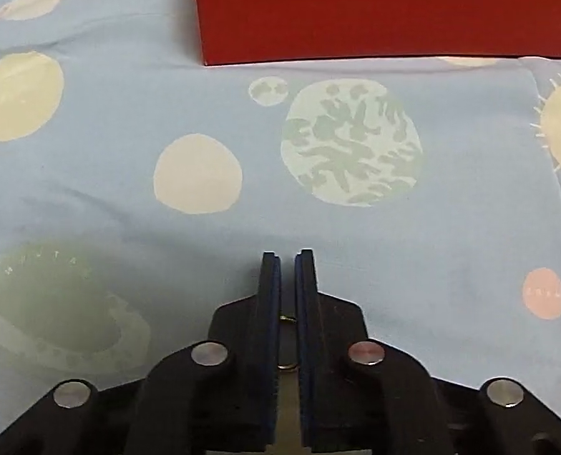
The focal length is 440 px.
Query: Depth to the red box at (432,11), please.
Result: 0.148 m.
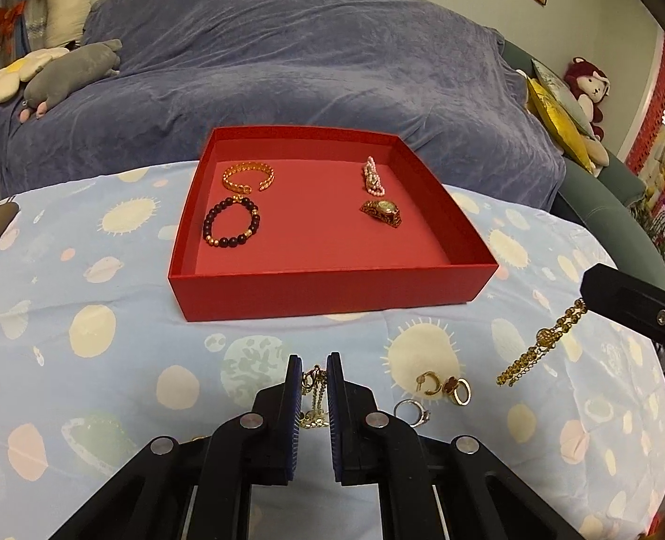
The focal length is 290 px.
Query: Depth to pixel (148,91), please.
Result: 0.576 m.
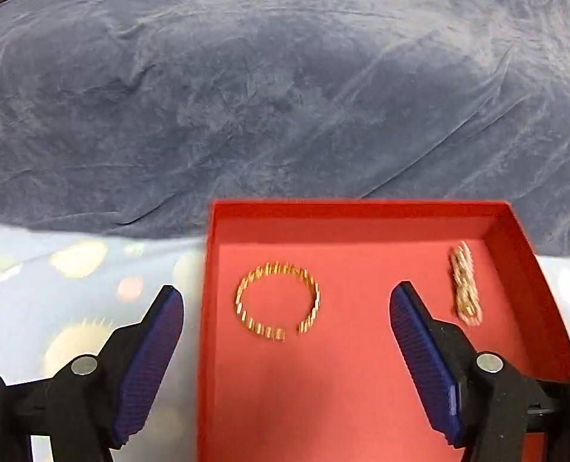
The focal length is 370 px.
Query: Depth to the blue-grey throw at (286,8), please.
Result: 0.593 m.
